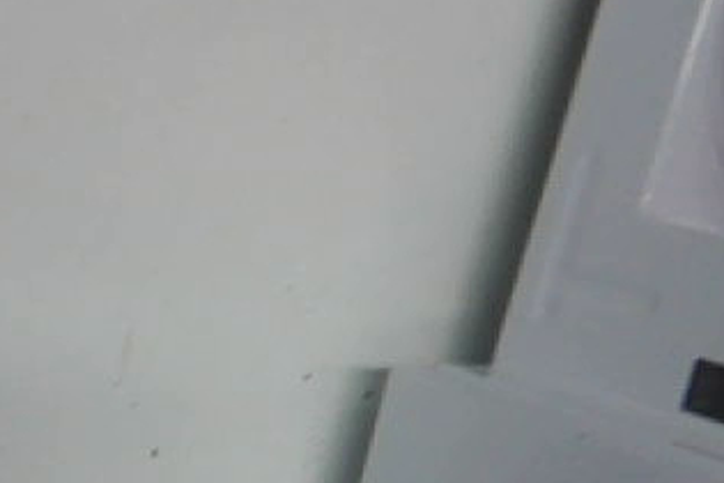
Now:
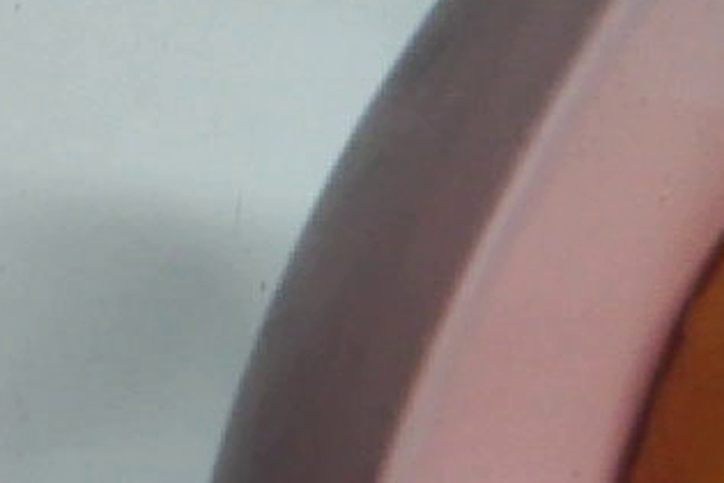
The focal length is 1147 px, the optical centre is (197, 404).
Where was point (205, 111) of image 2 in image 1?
[104, 265]
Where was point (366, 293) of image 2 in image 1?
moved
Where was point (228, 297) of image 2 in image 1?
out of view
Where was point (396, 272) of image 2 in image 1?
moved
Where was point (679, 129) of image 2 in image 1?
out of view
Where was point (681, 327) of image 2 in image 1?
out of view
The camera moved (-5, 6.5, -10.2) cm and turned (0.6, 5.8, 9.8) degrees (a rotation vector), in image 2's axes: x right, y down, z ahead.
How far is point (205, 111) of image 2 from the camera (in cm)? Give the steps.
Match in image 1: (104, 265)
Lens distortion: small
With the camera's turn undone = (104, 265) rotated by (-0.6, -5.8, -9.8) degrees = (-35, 303)
Disparity in x = -35 - 205 = -240 px
Pixels from centre = -35 - 197 = -232 px
Depth = (focal length · move right - pixels from centre · move ahead) / disparity = (1147 · (-5) - (-232) · (-10.2)) / (-240) = (-5735 - 2366.4) / (-240) = -8101.4 / (-240) = 33.8 cm
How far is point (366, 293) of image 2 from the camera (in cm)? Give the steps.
Match in image 1: it moved, so can't triangulate
Depth by eye ≈ 7.8 cm
